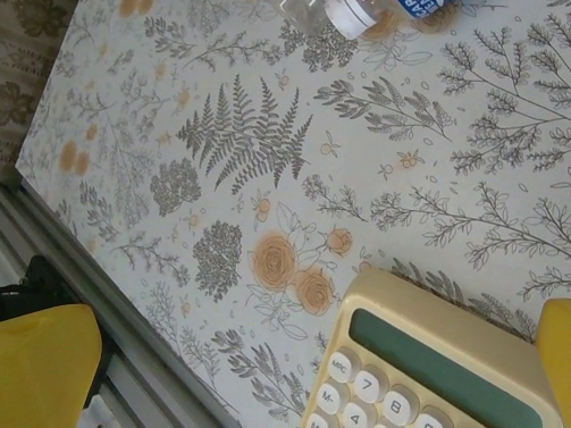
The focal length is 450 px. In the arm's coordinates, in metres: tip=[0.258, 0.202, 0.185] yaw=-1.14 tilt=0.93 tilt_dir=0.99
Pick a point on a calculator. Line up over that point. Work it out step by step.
Calculator: at (412, 360)
Where the gripper would land: (510, 304)
Offset right in the picture ≈ -0.047 m
Offset up in the picture ≈ -0.027 m
Picture right, in the arm's axes = (cos(yaw), sin(yaw)) = (cos(-1.14), sin(-1.14)) = (0.418, -0.909)
Picture up, in the arm's axes = (-sin(yaw), cos(yaw)) = (0.909, 0.418)
Move = offset right × picture right + offset up × picture up = -0.047 × (0.418, -0.909) + (-0.027) × (0.909, 0.418) = (-0.044, 0.031) m
New position = tip + move = (0.258, 0.202) + (-0.044, 0.031) = (0.214, 0.233) m
Length of the move = √((-0.044)² + 0.031²) = 0.054 m
Lined up already (within 0.02 m)? 0.054 ≥ 0.02, so no
